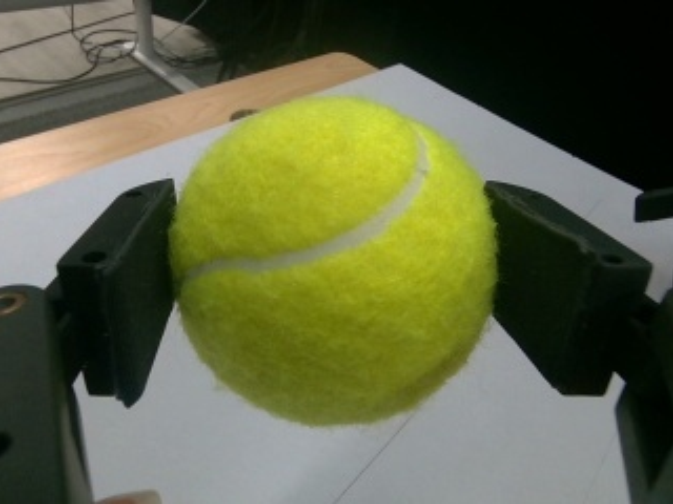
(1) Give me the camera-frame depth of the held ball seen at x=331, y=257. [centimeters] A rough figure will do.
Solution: About 8 centimeters from the camera.
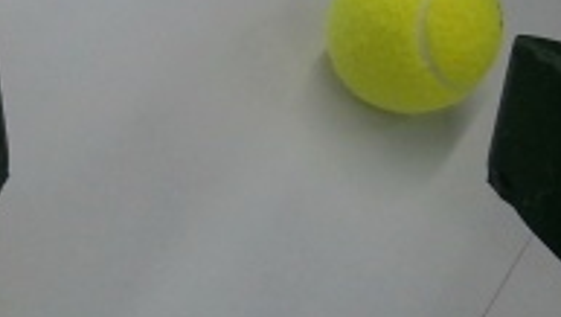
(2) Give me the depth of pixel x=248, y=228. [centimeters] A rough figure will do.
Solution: About 23 centimeters from the camera.
